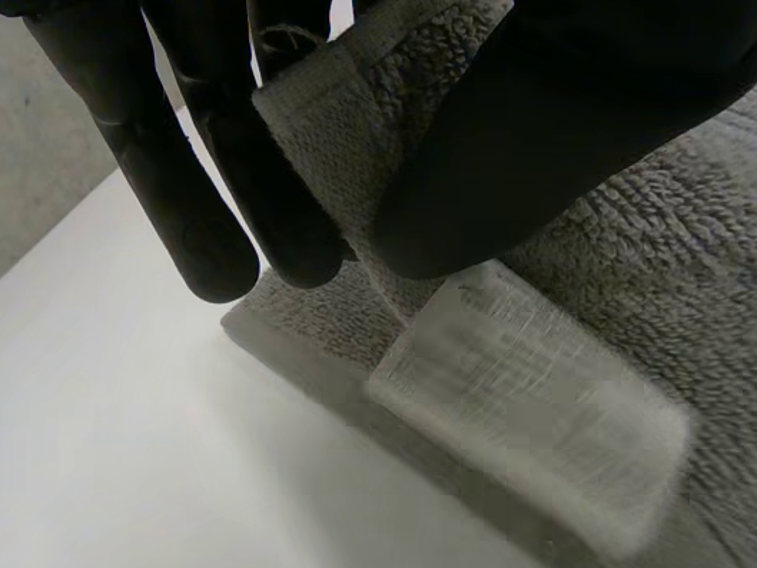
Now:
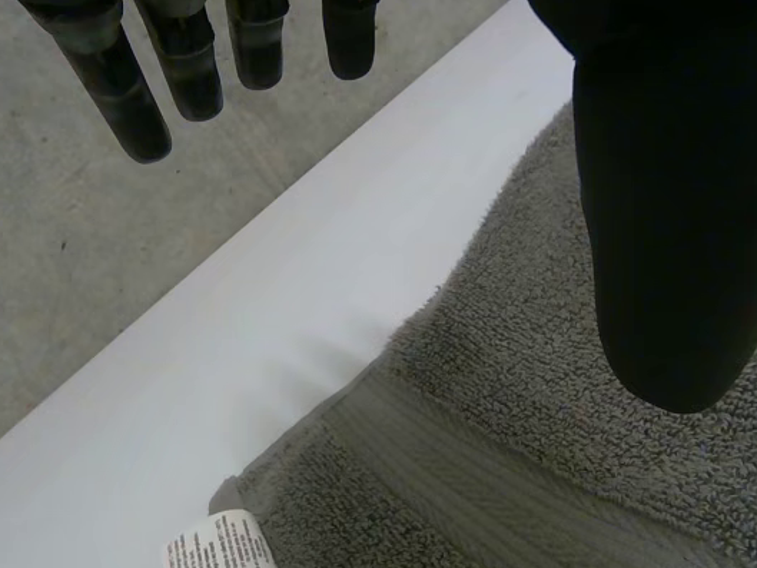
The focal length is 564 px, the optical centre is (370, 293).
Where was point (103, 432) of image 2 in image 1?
[99, 263]
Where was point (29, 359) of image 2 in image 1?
[6, 216]
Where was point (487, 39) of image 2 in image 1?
out of view
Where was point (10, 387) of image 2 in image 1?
out of view
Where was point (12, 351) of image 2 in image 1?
out of view
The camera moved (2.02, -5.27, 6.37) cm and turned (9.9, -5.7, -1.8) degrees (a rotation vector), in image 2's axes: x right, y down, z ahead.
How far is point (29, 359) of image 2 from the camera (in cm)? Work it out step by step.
Match in image 1: (6, 216)
Lens distortion: small
Corrected for the turn = (6, 216) rotated by (-9.9, 5.7, 1.8) degrees = (85, 306)
Parallax in x = 85 - 29 = 56 px
Pixels from centre = 85 - 370 = -285 px
Depth = (focal length × move right - pixels from centre × move ahead) / parallax = (564 × 2.02 - (-285) × 6.37) / 56 = (1139.28 - (-1815.45)) / 56 = 2954.73 / 56 = 52.8 cm
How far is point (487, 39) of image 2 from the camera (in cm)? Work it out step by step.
Match in image 1: out of view, so can't triangulate
Depth ≈ 65.3 cm
